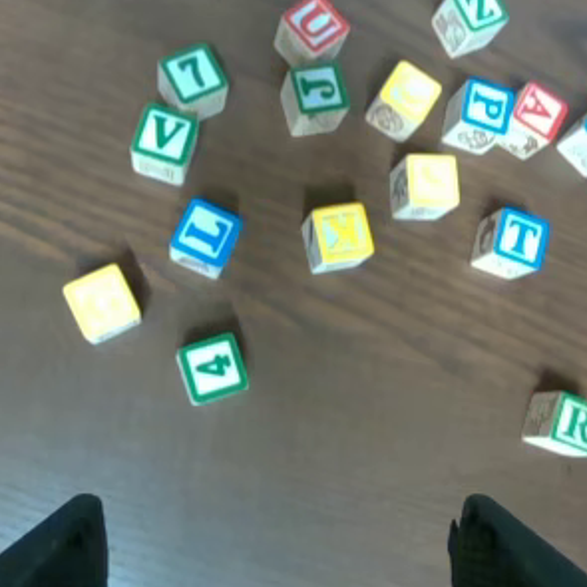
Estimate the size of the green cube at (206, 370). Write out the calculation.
Physical span ≈ 3.1 cm
Edge pixels: (184, 378), (241, 359)
Apparent span = √((241 − 184)² + (378 − 359)²) = 60 px
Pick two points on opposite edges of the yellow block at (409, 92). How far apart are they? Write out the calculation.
Physical span ≈ 3.0 cm
Edge pixels: (388, 78), (431, 106)
Apparent span = √((431 − 388)² + (106 − 78)²) = 51 px
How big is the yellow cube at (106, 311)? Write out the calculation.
Physical span ≈ 3.3 cm
Edge pixels: (88, 274), (117, 333)
Apparent span = √((117 − 88)² + (333 − 274)²) = 66 px
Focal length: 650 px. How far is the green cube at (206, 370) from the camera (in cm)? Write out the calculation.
Distance = focal length × physical span / apparent span = 650 × 3.1 / 60 = 33.6 cm
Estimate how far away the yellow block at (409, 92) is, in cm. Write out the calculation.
Distance = focal length × physical span / apparent span = 650 × 3.0 / 51 = 38.2 cm
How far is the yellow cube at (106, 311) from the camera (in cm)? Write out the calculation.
Distance = focal length × physical span / apparent span = 650 × 3.3 / 66 = 32.5 cm
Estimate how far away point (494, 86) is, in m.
0.388
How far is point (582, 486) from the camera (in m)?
0.389
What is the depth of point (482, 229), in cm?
39.8
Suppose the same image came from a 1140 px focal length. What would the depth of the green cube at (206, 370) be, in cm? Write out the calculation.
Distance = focal length × physical span / apparent span = 1140 × 3.1 / 60 = 58.9 cm
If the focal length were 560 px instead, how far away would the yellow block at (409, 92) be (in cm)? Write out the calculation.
Distance = focal length × physical span / apparent span = 560 × 3.0 / 51 = 32.9 cm
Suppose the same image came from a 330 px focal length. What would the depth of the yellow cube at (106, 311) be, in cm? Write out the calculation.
Distance = focal length × physical span / apparent span = 330 × 3.3 / 66 = 16.5 cm
